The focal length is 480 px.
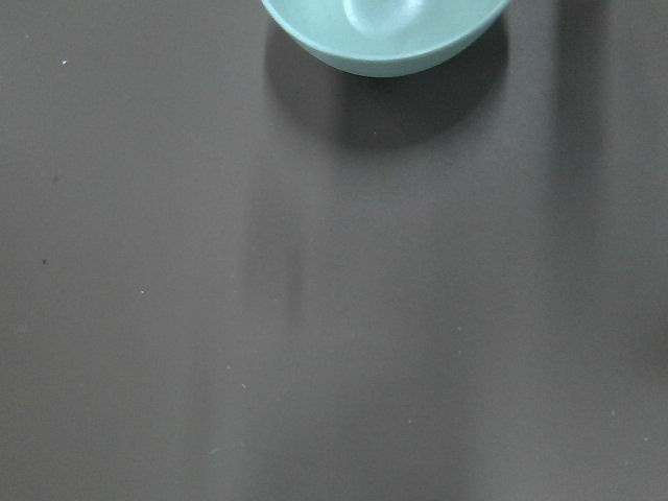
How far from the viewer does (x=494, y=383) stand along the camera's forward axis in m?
0.246

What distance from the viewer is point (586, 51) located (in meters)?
0.254

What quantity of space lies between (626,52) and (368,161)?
145 millimetres

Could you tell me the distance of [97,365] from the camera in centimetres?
27.9

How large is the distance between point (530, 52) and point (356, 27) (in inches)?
3.77

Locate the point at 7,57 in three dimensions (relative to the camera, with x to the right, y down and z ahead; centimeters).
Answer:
(-21.1, -12.3, 30.8)

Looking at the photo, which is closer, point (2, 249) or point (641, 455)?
point (641, 455)

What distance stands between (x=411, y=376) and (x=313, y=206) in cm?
10.6

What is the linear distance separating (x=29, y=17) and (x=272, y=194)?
0.204 metres

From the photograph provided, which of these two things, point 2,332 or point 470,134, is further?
point 2,332

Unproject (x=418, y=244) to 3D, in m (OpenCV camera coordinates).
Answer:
(0.044, -0.002, 0.258)

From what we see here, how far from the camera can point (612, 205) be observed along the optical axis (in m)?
0.245

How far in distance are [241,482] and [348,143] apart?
0.194 meters

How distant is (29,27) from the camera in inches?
12.13

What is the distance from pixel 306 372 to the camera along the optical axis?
261 millimetres

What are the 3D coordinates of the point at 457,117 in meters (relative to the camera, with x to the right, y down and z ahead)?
(0.066, -0.071, 0.261)

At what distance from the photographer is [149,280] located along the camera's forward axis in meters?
0.279

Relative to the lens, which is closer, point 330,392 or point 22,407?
point 330,392

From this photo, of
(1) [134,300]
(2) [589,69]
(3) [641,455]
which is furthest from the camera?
(1) [134,300]

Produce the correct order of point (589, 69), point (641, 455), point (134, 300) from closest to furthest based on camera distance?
point (641, 455) → point (589, 69) → point (134, 300)

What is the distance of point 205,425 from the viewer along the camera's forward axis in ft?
0.873

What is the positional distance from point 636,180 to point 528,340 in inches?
3.87

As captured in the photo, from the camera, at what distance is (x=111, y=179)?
11.37 inches
